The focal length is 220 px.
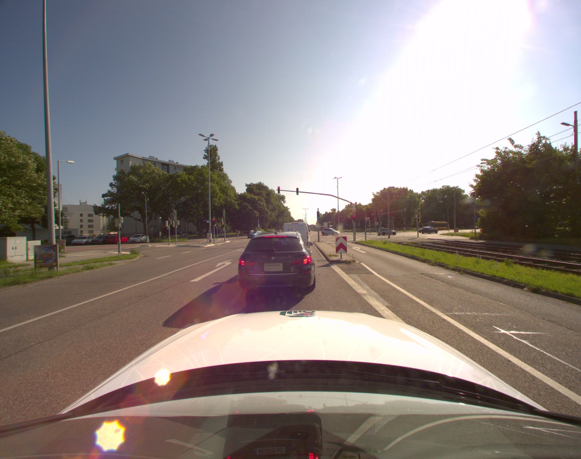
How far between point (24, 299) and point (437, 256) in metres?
14.4

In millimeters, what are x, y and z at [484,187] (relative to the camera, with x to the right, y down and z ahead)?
(22114, -4655, 25353)

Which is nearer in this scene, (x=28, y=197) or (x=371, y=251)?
(x=371, y=251)

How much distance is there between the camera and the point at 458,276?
22.7 ft

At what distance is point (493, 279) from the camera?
21.1ft

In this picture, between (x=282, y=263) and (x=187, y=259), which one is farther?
(x=187, y=259)

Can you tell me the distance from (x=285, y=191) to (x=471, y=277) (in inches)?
875

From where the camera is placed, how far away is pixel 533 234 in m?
21.8

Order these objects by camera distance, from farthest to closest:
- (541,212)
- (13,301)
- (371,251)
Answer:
(541,212), (371,251), (13,301)

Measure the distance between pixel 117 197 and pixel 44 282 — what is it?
159ft

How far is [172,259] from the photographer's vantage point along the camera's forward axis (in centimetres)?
1280

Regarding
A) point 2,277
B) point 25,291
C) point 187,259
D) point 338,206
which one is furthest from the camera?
point 338,206

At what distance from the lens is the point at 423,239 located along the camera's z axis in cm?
2758

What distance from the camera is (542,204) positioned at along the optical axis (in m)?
20.7

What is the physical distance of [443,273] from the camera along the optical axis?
746cm

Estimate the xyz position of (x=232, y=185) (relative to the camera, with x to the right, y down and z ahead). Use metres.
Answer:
(-17.39, -11.72, 60.68)

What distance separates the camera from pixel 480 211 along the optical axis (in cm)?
2930

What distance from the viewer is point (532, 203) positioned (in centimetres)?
2289

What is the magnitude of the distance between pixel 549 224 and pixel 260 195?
54973 millimetres

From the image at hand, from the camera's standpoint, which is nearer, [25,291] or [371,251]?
[25,291]

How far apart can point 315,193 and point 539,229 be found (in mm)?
23090

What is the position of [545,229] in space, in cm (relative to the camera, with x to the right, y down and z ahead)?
(2442, 14, 2112)

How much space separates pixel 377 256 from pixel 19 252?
74.9ft
